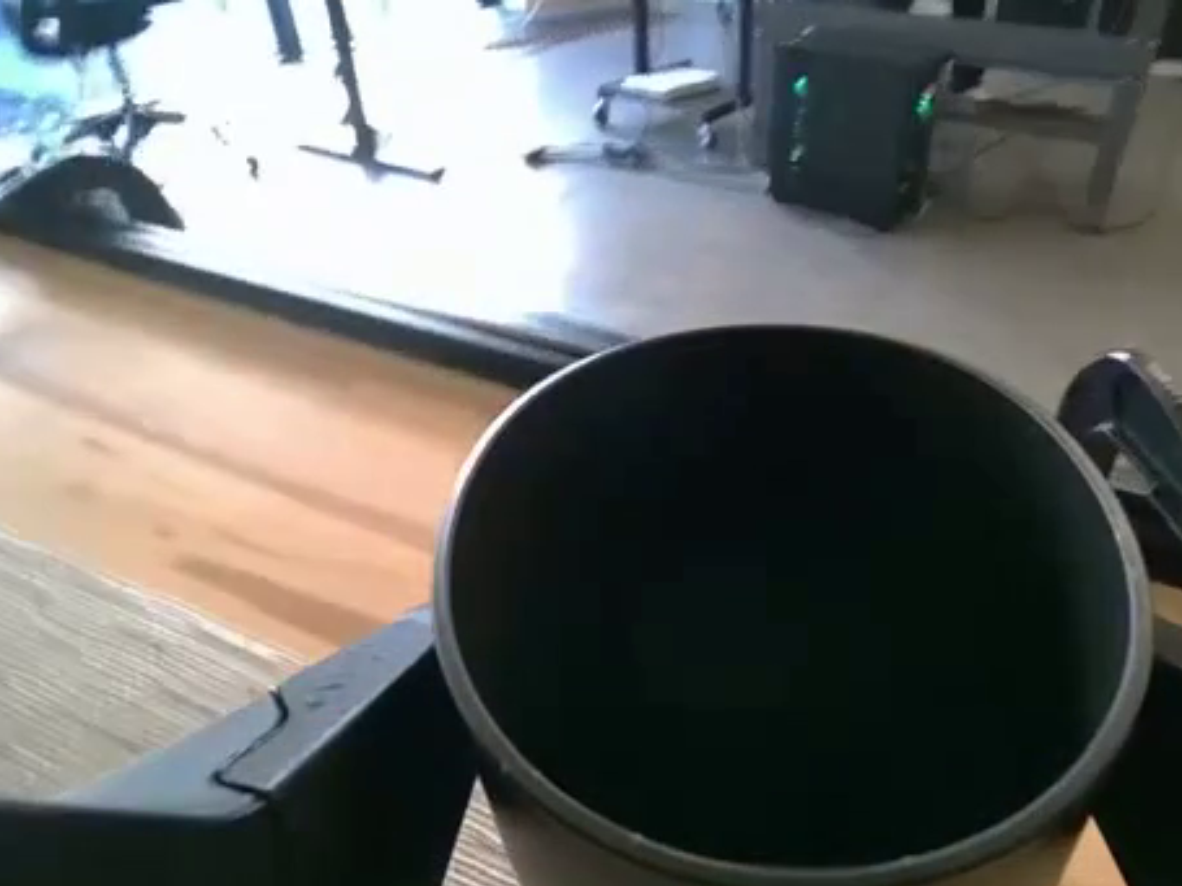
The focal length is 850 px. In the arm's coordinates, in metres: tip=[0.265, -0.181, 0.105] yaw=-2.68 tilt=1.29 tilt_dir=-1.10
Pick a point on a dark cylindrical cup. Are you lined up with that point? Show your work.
Dark cylindrical cup: at (788, 609)
Going straight down, the gripper lands at: (771, 832)
Offset right in the picture: about 0.004 m
Offset up in the picture: about 0.016 m
Picture right, in the arm's axes = (cos(yaw), sin(yaw)) = (cos(-2.68), sin(-2.68)) = (-0.895, -0.445)
Picture up, in the arm's axes = (-sin(yaw), cos(yaw)) = (0.445, -0.895)
Move = offset right * picture right + offset up * picture up = 0.004 * (-0.895, -0.445) + 0.016 * (0.445, -0.895) = (0.004, -0.016) m
Goal = tip + move = (0.265, -0.181) + (0.004, -0.016) = (0.269, -0.197) m
Length of the move = sqrt(0.004^2 + (-0.016)^2) = 0.016 m
Lined up (within 0.02 m)? 0.016 < 0.02, so yes
